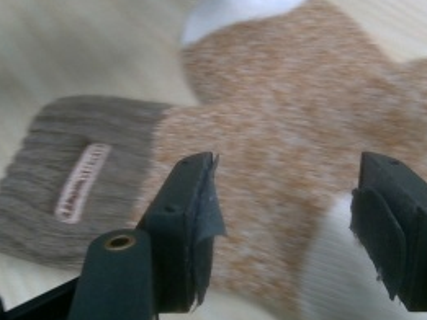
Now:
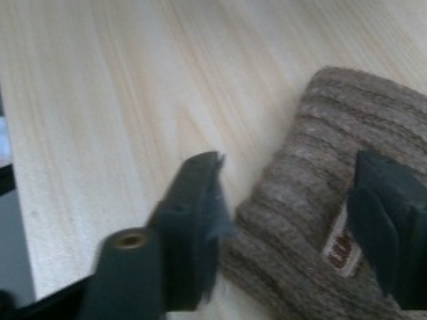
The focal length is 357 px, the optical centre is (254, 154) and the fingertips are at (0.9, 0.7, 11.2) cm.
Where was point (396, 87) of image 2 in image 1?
[101, 98]
